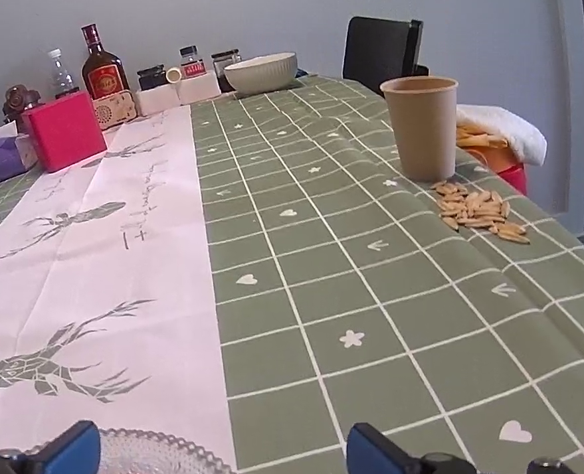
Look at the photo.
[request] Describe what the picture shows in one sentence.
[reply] A long table with a green checked cloth and a pale pink strip holds a brown cup, a small pile of tan seed-like pieces, a bright pink box, and a bowl, bottles and jars at the far end, with a black chair behind it.
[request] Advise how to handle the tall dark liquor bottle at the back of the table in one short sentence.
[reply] Grip it firmly around the body and keep it upright so it doesn't tip over or break.
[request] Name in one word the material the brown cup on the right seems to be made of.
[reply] Paper
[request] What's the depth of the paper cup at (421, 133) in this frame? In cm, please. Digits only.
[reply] 44.5
